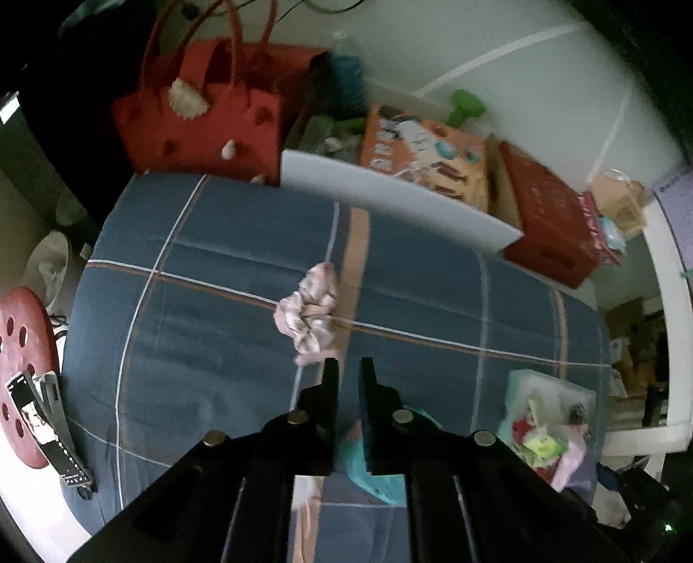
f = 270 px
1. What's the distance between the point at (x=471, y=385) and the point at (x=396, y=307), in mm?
Approximately 150 millimeters.
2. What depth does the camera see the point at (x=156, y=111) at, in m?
Roughly 0.237 meters from the viewpoint.
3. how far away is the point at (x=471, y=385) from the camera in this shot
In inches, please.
Depth: 12.3 inches.
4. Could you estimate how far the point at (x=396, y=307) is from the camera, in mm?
I'd estimate 320 millimeters.
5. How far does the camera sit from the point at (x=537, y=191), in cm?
I'd say 43.4 centimeters.
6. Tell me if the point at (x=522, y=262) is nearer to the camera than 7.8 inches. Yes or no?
No
